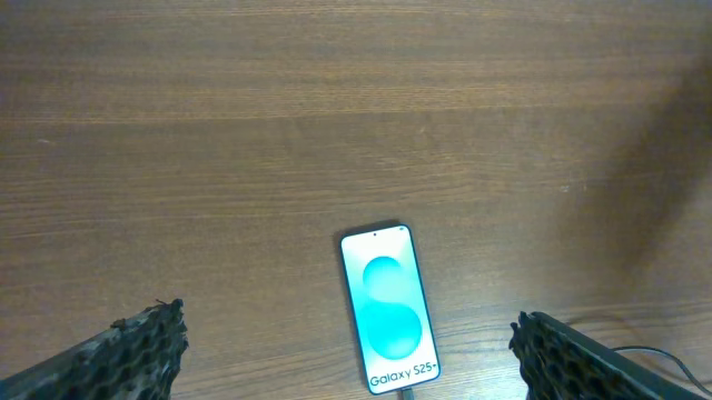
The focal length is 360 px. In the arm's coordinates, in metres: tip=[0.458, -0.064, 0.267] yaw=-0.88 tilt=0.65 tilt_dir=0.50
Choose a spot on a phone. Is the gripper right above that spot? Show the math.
Phone: at (394, 328)
Where the gripper would land: (316, 283)
Error right in the image: about 0.079 m
Error up in the image: about -0.044 m
Image right, in the arm's axes = (cos(yaw), sin(yaw)) = (cos(-0.88), sin(-0.88)) = (0.637, -0.771)
Image up, in the arm's axes = (-sin(yaw), cos(yaw)) = (0.771, 0.637)
Move = error right * image right + error up * image up = 0.079 * (0.637, -0.771) + (-0.044) * (0.771, 0.637) = (0.016, -0.089) m
Target = tip + move = (0.458, -0.064) + (0.016, -0.089) = (0.474, -0.153) m
Length of the move = sqrt(0.016^2 + (-0.089)^2) = 0.090 m
Lined up (within 0.02 m)? 0.090 >= 0.02, so no
